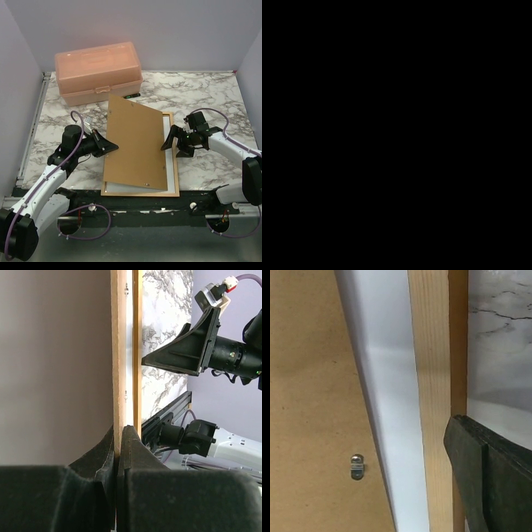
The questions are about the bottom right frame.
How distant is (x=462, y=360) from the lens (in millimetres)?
149

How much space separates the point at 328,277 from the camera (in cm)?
15.6

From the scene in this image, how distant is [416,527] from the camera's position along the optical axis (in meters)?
0.26

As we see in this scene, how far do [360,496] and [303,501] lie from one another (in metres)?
0.04

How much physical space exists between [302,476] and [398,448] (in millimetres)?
71

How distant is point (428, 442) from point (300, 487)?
11.6 centimetres

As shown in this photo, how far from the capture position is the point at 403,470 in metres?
0.23

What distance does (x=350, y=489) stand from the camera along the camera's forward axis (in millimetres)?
244

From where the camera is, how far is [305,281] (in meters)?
0.15

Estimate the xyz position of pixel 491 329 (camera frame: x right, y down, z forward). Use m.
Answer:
(0.035, -0.028, 0.141)

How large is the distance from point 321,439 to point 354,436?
0.81 inches

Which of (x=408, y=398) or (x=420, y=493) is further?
(x=420, y=493)

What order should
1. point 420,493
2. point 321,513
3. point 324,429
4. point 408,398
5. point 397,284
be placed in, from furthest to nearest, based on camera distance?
point 321,513, point 420,493, point 324,429, point 408,398, point 397,284

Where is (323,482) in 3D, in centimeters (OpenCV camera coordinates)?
(-5.3, 5.6, 23.8)

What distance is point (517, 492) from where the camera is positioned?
88mm

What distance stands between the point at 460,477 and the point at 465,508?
0.44 inches

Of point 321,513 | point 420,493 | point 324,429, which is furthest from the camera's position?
point 321,513

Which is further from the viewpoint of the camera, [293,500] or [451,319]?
[293,500]

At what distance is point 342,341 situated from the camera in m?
0.18

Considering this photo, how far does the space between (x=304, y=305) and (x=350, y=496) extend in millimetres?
142

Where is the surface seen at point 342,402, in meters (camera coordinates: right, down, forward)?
(-0.034, 0.001, 0.199)

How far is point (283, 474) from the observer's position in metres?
0.23

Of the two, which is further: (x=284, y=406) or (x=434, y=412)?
(x=284, y=406)
